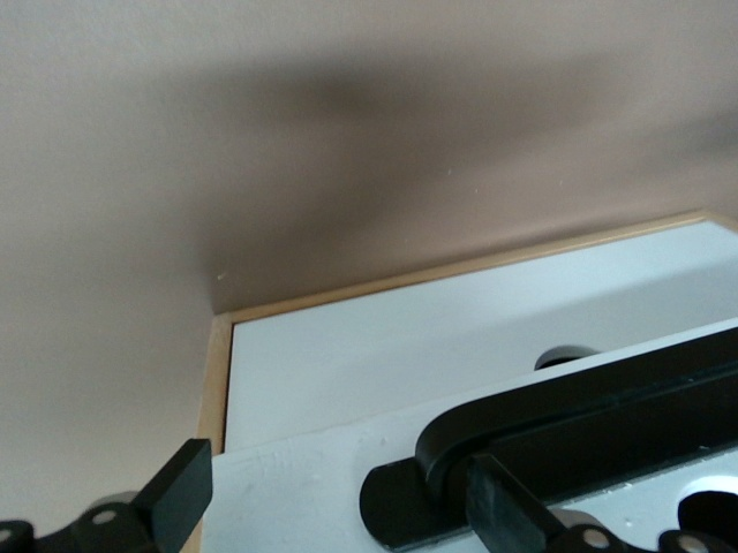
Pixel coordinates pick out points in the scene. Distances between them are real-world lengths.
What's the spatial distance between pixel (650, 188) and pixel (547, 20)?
They're about 14.4cm apart.

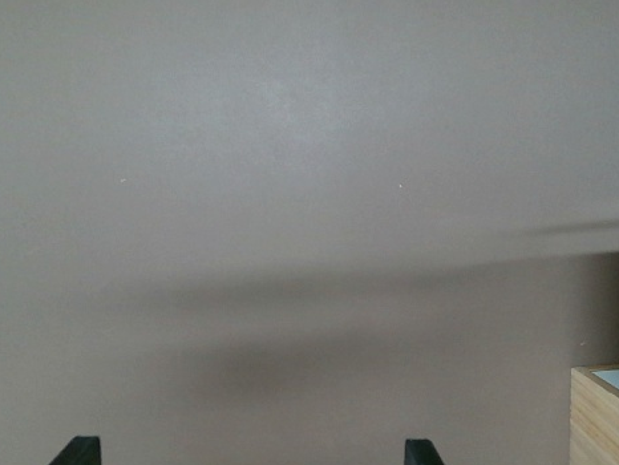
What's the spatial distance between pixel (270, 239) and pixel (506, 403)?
They're about 30.6cm apart.

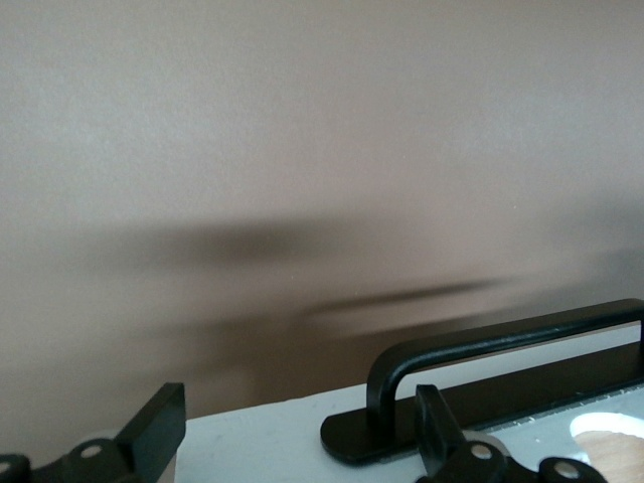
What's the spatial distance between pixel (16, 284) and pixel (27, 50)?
They're about 13.5cm apart.

